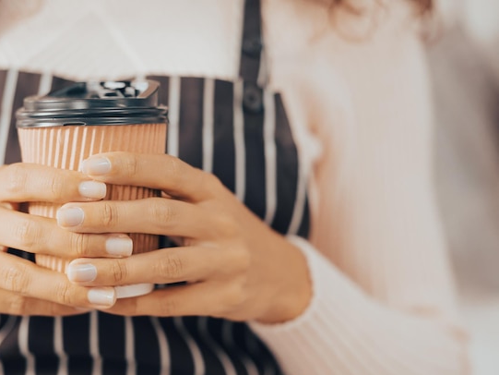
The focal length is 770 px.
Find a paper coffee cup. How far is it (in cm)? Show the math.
Position in the image: (92, 135)
Endpoints: (87, 83), (120, 297)
Span in the image = sqrt((120 - 87)^2 + (297 - 83)^2) = 217 px
Real span ≈ 12.9 cm
Distance from the camera = focal length * real span / span in the image = 770 * 12.9 / 217 = 45.8 cm
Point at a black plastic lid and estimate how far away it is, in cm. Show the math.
Position in the image: (95, 104)
Endpoints: (16, 114), (165, 106)
Span in the image = sqrt((165 - 16)^2 + (114 - 106)^2) = 149 px
Real span ≈ 8.8 cm
Distance from the camera = focal length * real span / span in the image = 770 * 8.8 / 149 = 45.5 cm
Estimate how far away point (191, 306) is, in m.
0.541
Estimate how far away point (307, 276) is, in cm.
65.0
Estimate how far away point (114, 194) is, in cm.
47.4
